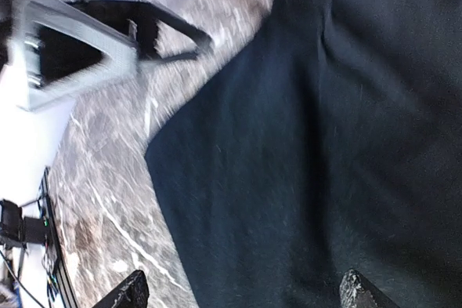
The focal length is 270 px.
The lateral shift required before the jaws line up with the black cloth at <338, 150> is 6 cm right.
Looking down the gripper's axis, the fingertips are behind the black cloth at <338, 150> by 9 cm.
